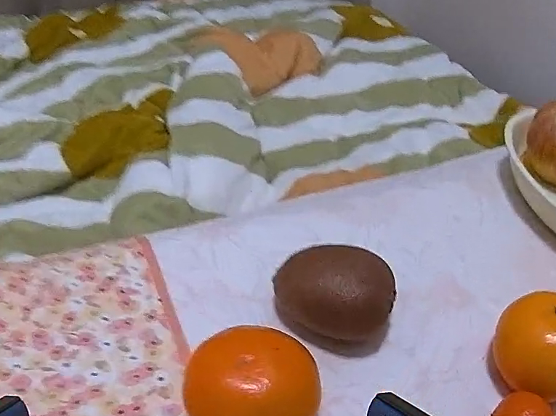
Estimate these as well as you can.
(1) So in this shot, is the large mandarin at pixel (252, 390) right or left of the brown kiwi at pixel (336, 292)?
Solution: left
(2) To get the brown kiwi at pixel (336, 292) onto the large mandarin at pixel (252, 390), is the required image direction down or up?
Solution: down
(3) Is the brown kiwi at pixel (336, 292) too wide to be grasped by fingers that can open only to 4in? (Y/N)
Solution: N
